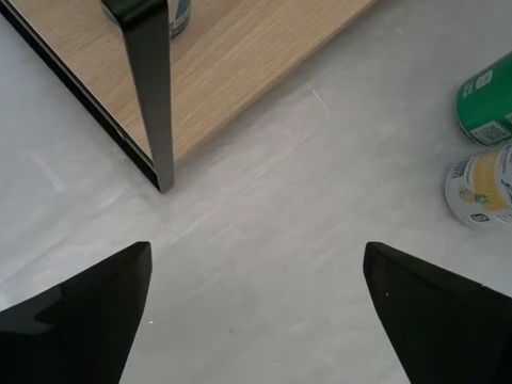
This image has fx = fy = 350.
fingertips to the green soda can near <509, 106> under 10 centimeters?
no

